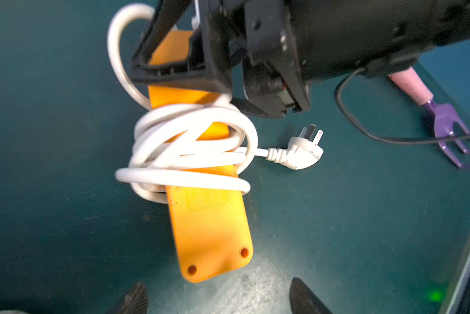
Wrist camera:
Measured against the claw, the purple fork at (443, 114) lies right.
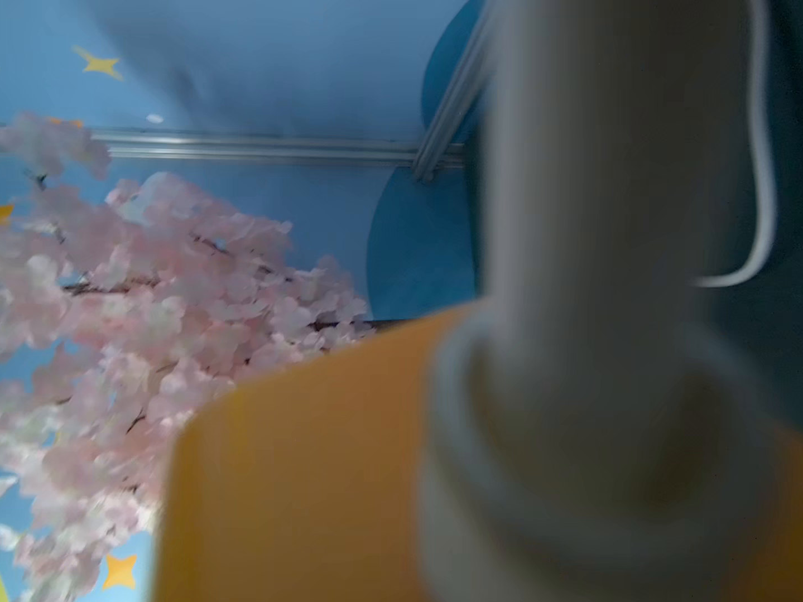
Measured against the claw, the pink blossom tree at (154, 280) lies left.
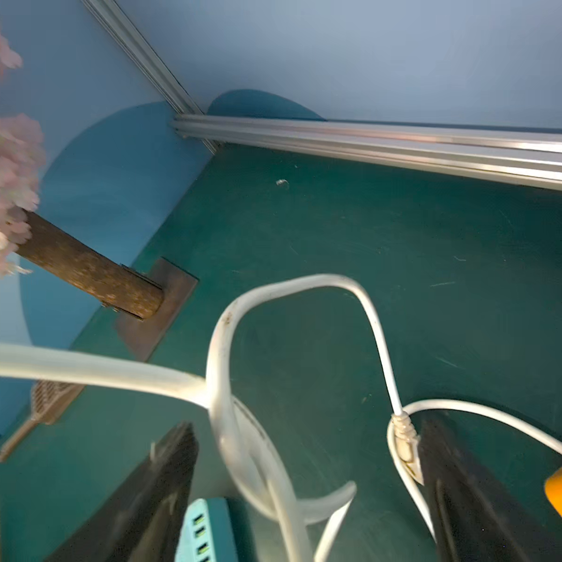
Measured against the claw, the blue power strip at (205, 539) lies left.
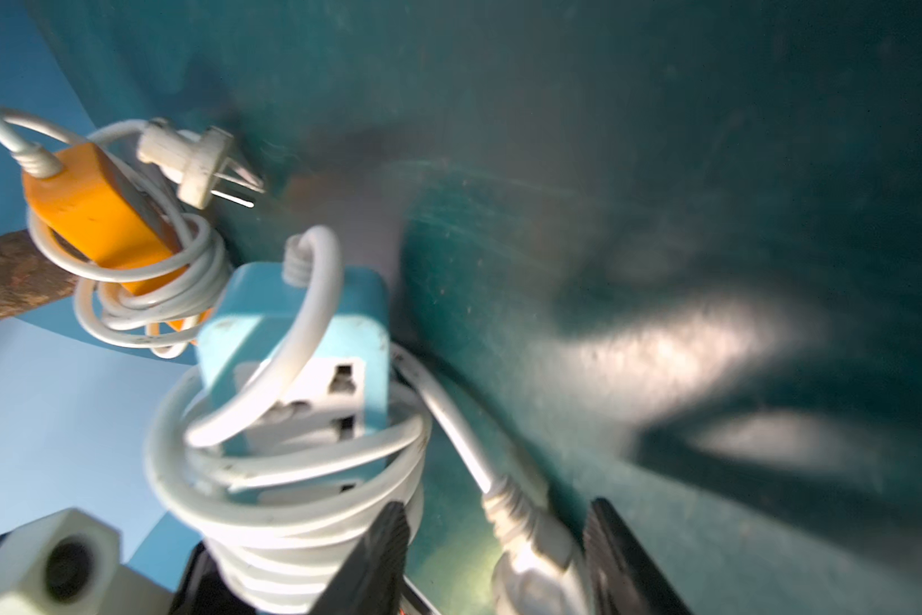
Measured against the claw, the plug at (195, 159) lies left.
